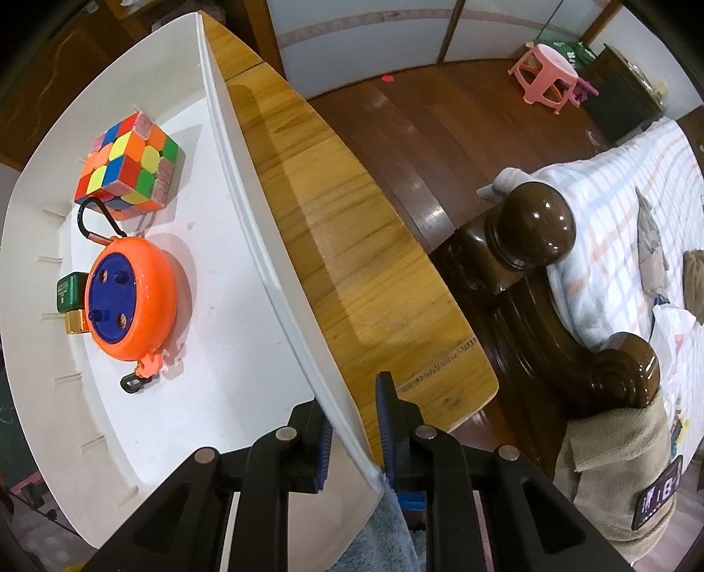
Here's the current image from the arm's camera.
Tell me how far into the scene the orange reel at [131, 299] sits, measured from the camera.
0.113 meters

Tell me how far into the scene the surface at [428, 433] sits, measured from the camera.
0.077 meters

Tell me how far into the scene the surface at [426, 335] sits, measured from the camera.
0.152 meters

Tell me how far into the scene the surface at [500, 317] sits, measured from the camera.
0.501 meters

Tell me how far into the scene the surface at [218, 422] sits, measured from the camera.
0.146 meters

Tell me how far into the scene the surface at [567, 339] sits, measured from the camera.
0.352 meters

